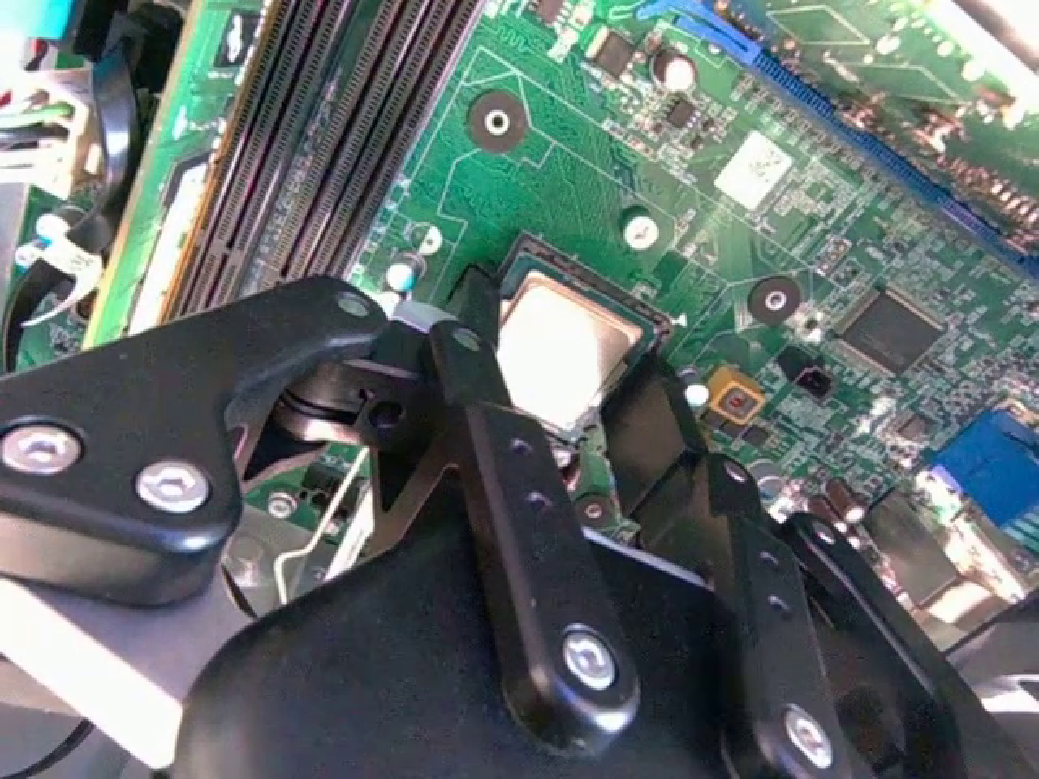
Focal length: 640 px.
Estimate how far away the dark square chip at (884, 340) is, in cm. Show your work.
True size ≈ 1.6 cm
Edges: (869, 361), (913, 305)
Apparent size = sqrt((913 - 869)^2 + (361 - 305)^2) = 71 px
Depth = focal length * true size / apparent size = 640 * 1.6 / 71 = 14.4 cm
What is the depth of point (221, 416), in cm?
7.4
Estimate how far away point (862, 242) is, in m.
0.143
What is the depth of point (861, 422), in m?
0.167
